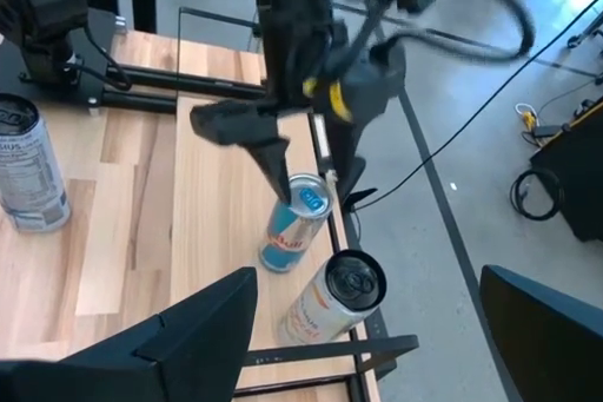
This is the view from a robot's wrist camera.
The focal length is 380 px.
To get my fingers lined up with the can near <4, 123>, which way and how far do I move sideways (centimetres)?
29.7 to the left
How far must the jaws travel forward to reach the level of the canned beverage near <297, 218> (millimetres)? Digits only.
245
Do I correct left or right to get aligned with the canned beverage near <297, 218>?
left
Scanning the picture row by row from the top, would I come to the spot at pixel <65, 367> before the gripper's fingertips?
no
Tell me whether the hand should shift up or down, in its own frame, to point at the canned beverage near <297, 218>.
down
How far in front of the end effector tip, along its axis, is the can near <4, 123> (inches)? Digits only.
9.2
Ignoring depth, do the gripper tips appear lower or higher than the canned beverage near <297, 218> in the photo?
lower
